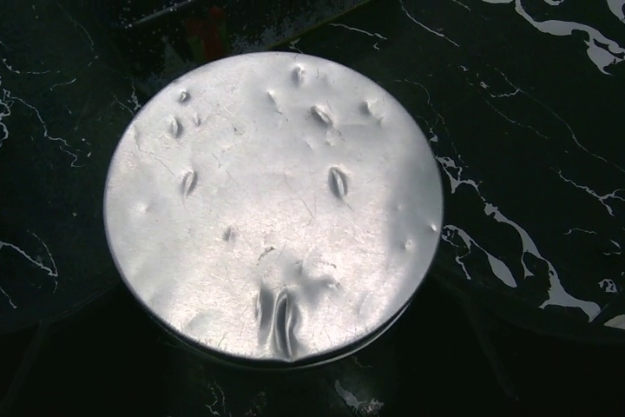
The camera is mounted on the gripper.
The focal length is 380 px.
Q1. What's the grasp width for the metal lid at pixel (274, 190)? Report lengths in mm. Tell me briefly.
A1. The span of the metal lid at pixel (274, 190) from edge to edge is 78 millimetres.

